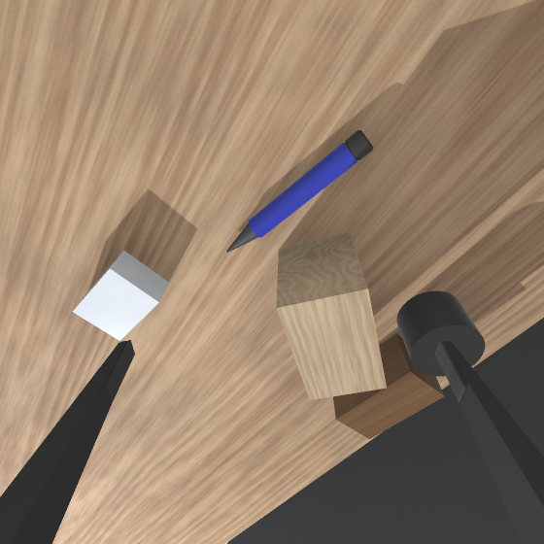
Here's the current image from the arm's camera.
Of the two, the cylinder at (434,324) and the spot at pixel (87,26), which is closest to the camera?
[a] the cylinder at (434,324)
[b] the spot at pixel (87,26)
Answer:
[b]
What distance separates the spot at pixel (70,34) from the camera?
[a] 6 inches
[b] 11 inches
[c] 3 inches
Answer:
[a]
Please identify which of the block at (328,318) and the spot at pixel (96,193) is nearest the camera.
[a] the block at (328,318)
[b] the spot at pixel (96,193)
Answer:
[a]
how far apart the spot at pixel (534,80) and the cylinder at (434,324)
[a] 4 inches
[b] 8 inches
[c] 3 inches
Answer:
[a]
What's the camera depth reading for the pen at (305,187)?
[a] 6 inches
[b] 5 inches
[c] 3 inches
Answer:
[a]
